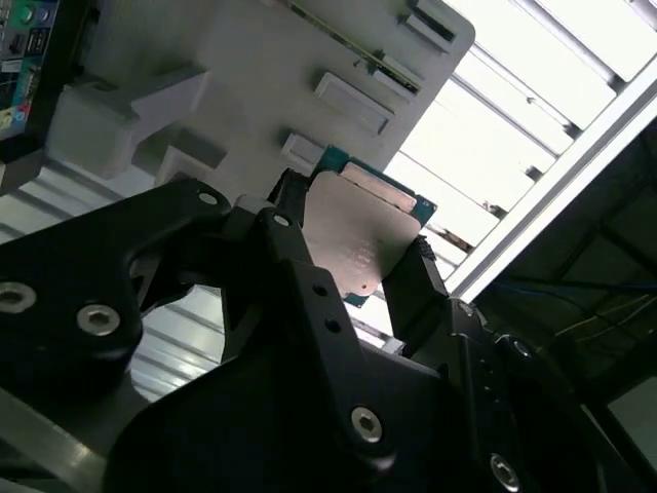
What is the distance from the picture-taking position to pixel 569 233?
1206mm

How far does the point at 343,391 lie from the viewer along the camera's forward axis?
65 mm

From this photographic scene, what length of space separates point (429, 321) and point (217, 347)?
0.322m

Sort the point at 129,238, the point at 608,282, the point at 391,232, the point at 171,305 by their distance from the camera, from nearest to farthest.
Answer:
1. the point at 129,238
2. the point at 391,232
3. the point at 171,305
4. the point at 608,282

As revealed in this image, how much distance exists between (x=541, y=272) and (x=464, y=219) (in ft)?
3.596

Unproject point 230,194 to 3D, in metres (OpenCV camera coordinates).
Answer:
(-0.076, -0.038, 0.319)

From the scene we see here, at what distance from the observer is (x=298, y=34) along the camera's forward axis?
0.870 ft

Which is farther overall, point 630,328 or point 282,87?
point 630,328

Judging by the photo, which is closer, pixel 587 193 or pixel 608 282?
pixel 587 193

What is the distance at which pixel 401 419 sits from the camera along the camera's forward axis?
7.6 cm

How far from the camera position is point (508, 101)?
0.291m

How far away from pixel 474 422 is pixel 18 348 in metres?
0.075

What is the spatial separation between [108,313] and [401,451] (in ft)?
0.177

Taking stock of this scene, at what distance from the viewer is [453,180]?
320 millimetres

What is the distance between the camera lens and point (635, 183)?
113.1 cm

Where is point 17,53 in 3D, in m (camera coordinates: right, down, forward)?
(-0.183, -0.112, 0.238)

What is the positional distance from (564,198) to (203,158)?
27.9 centimetres

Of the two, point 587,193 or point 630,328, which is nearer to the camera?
point 587,193

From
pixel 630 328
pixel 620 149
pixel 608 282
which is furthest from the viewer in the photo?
pixel 630 328

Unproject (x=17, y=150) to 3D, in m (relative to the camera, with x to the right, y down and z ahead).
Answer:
(-0.209, -0.063, 0.272)

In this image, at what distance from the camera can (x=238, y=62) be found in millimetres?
273

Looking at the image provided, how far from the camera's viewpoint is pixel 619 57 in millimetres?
277

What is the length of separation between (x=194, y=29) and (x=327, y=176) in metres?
0.193
